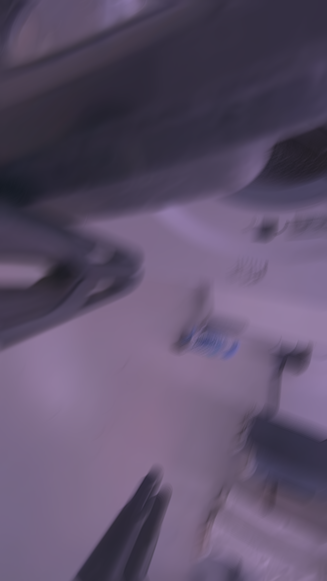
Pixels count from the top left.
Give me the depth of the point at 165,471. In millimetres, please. The point at 165,471 is at a depth of 1395 mm.
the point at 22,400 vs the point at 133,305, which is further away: Between the point at 22,400 and the point at 133,305, the object deeper in the scene is the point at 133,305.
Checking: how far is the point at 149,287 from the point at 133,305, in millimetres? The segment joining the point at 149,287 and the point at 133,305 has a length of 98 mm.
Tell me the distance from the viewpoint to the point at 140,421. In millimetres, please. From the lens, the point at 140,421 is about 1159 mm away.
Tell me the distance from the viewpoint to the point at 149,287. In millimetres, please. The point at 149,287 appears at a camera distance of 1084 mm.
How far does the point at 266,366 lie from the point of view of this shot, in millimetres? The photo places the point at 266,366 at a depth of 2913 mm.
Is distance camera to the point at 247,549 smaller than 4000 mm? yep
